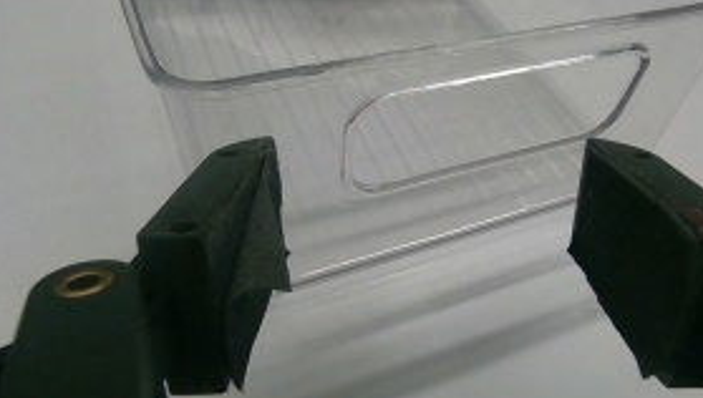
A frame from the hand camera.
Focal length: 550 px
Camera-to-spot at x=318, y=285 range? Answer: 16.3cm
How far is the spot at x=202, y=288 away from the spot at x=374, y=394? Answer: 8.2cm
How far into the scene is the spot at x=202, y=288, counting from the camera? Answer: 7.6cm
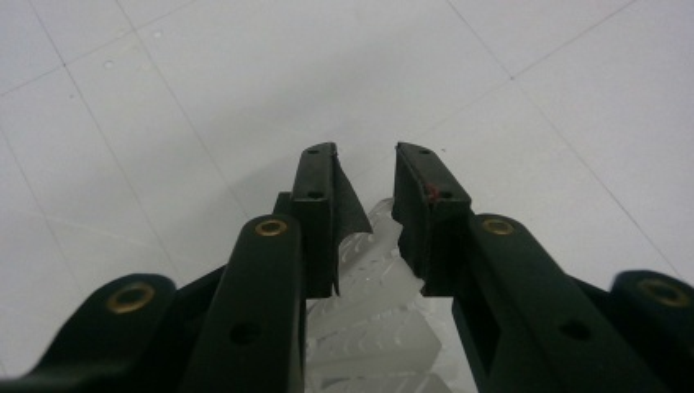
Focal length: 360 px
Camera-to-spot at x=459, y=344 range? Answer: 11.1cm
How far is the spot at x=41, y=22 away from the spot at x=519, y=243? Answer: 19.4cm
How far into the scene is the spot at x=341, y=110, counting from the camera? Answer: 14.2cm
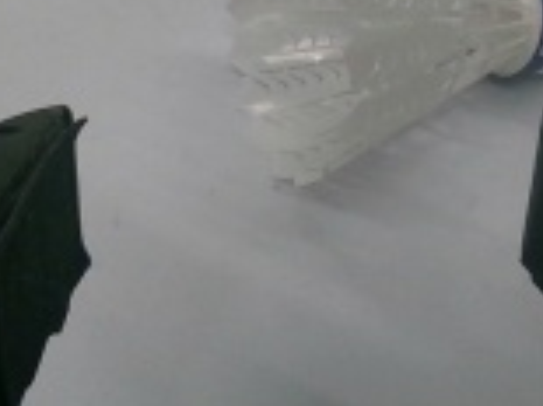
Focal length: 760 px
Camera-to-spot at x=127, y=323 range? Answer: 14.6cm
How far is the spot at x=215, y=337 away from the spot at x=460, y=271? Answer: 4.9cm
How far into the scene is the spot at x=96, y=19, counting from the camera? Answer: 20.3cm
